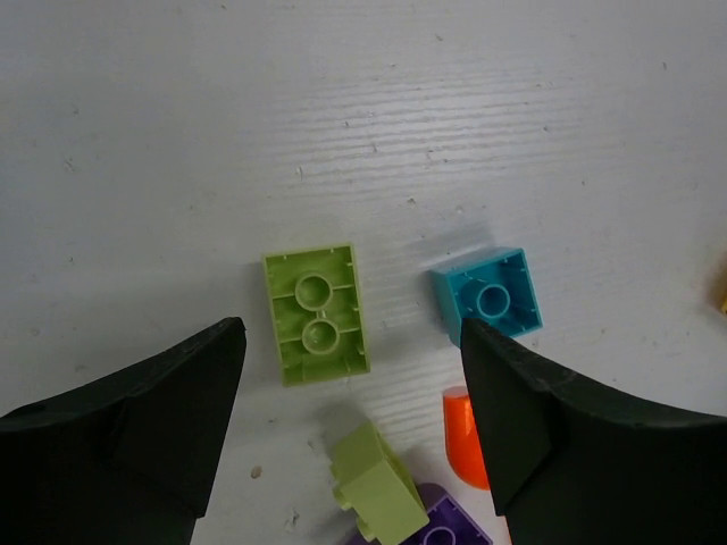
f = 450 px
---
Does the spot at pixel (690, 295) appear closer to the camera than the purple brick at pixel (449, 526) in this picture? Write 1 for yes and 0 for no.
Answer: 0
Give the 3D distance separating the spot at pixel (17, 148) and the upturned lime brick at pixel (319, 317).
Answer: Around 4.8 inches
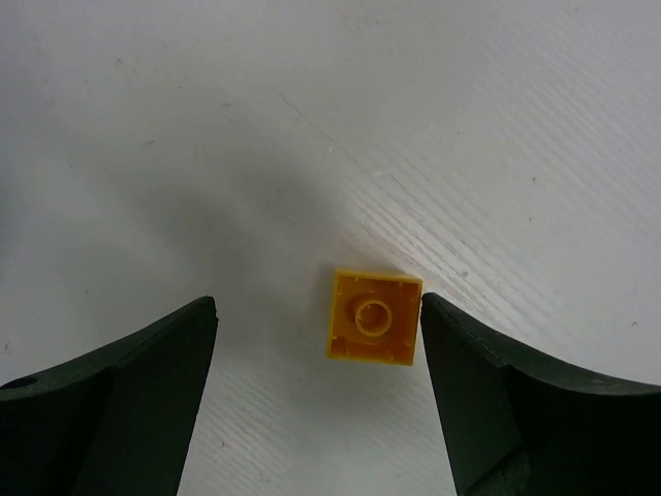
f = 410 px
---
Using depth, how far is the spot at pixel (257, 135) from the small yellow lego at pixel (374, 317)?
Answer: Around 3.4 inches
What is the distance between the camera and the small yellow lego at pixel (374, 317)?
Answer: Around 6.2 inches
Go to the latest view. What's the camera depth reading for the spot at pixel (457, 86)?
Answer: Around 6.5 inches
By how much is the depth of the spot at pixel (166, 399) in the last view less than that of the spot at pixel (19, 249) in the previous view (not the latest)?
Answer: 2.1 inches
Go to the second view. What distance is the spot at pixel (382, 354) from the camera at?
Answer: Around 6.1 inches
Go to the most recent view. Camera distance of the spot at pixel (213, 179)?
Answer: Around 6.5 inches
